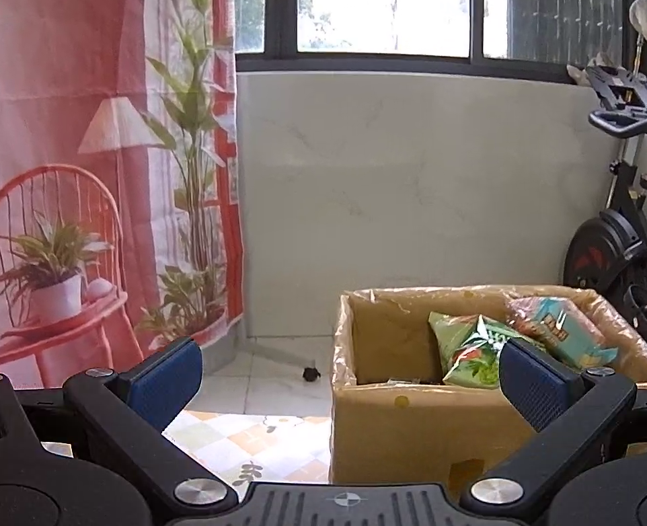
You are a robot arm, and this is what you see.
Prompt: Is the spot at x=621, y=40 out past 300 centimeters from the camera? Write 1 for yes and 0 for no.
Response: 0

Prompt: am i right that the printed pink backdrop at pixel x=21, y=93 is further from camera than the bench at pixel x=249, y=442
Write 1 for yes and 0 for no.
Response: 1

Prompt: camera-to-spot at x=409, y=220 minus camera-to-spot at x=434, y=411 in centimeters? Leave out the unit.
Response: 142.0

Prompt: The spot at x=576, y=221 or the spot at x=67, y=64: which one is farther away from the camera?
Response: spot at x=576, y=221

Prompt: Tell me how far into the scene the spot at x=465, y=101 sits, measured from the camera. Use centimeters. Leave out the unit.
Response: 163.3

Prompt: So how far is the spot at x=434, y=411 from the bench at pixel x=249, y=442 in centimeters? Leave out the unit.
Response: 35.4

